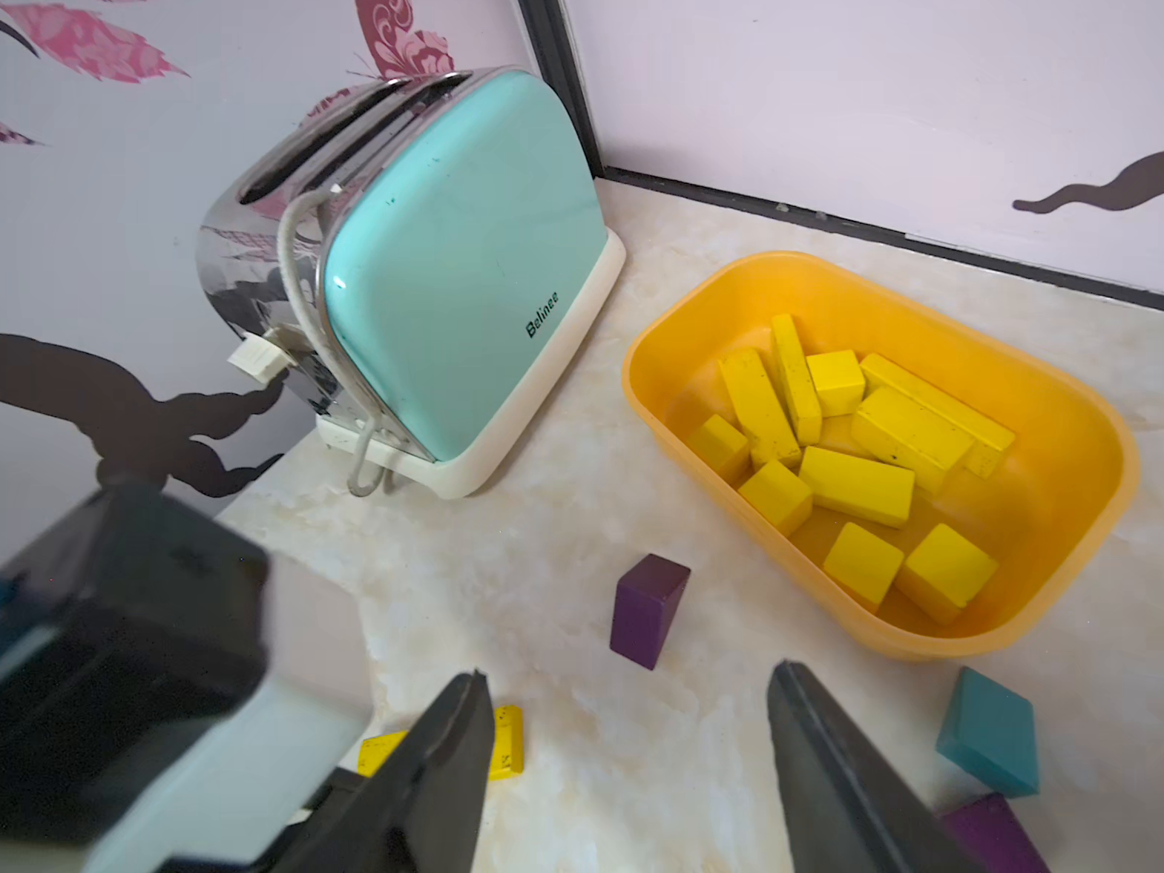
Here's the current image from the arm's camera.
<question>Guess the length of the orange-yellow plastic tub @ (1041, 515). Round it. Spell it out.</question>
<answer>twenty-five centimetres</answer>
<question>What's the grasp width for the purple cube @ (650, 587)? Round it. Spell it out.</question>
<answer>three centimetres</answer>
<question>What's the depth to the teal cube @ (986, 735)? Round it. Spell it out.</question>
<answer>twenty centimetres</answer>
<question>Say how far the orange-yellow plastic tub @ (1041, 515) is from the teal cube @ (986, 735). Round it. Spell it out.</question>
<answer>twelve centimetres</answer>
